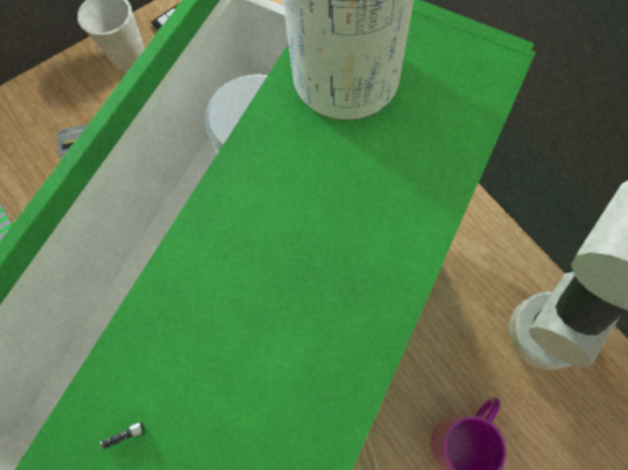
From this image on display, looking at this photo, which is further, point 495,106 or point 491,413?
point 491,413

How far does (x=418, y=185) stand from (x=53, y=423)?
10.07 inches

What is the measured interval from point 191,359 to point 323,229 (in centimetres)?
11.1

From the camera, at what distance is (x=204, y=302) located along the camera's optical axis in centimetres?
30.2

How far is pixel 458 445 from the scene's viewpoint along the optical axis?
25.04 inches

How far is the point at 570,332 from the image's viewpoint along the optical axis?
0.549 metres

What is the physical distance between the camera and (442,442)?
570mm

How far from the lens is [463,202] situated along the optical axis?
1.040 ft

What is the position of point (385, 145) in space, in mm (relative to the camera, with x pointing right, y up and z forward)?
(48, 60, 334)

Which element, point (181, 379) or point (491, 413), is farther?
point (491, 413)

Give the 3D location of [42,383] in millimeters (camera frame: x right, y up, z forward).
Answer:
(-218, -120, 414)

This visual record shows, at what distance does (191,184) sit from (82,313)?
146 mm

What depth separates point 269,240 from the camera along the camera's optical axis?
314 mm

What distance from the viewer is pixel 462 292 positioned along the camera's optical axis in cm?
71.2

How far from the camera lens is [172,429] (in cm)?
27.8

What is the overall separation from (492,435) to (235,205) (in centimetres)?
45.6
